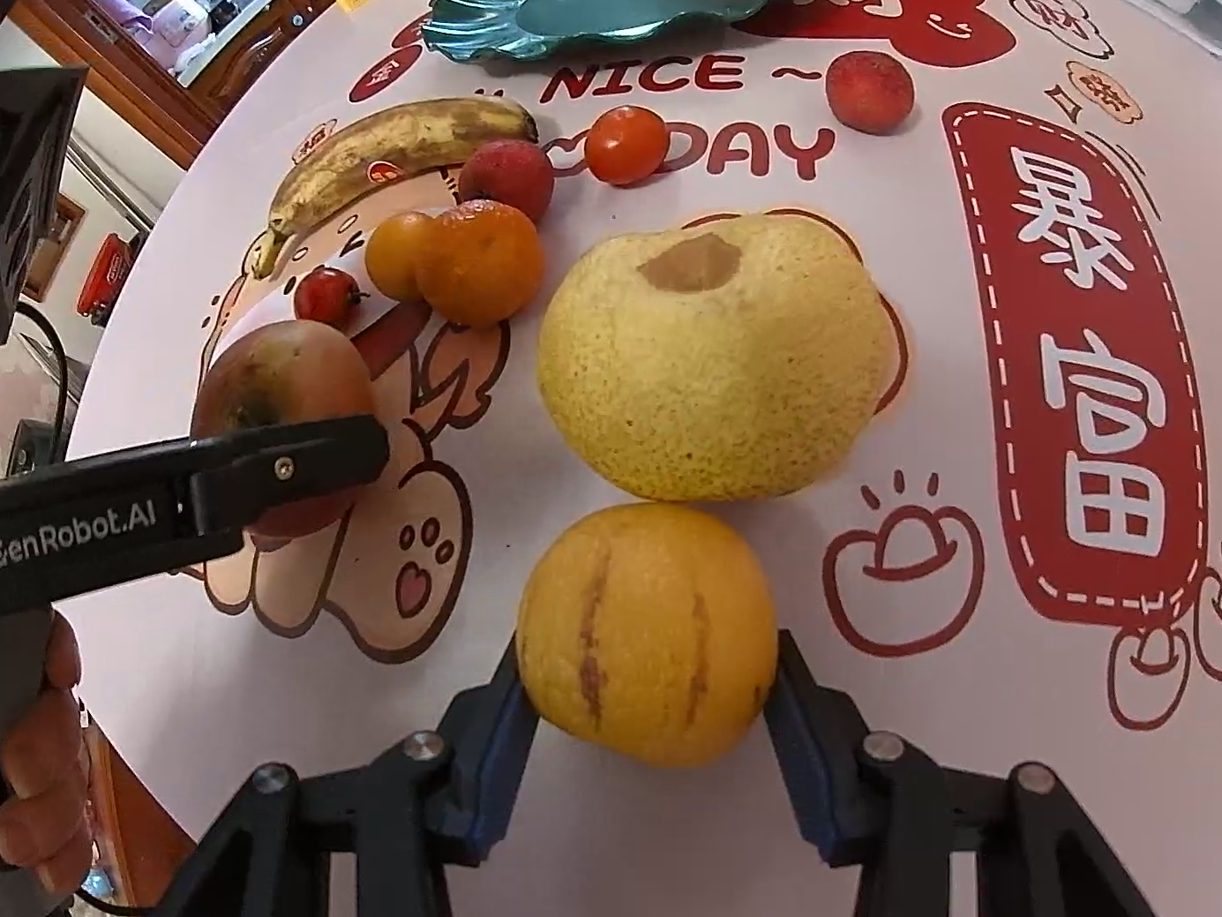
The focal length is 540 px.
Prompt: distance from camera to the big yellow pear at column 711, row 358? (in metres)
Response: about 0.086 m

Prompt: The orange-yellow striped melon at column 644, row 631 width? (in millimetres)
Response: about 50 mm

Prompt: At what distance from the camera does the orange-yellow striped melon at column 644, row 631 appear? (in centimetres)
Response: about 8.7 cm

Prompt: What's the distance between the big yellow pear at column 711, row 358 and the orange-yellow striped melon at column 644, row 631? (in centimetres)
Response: about 4.6 cm

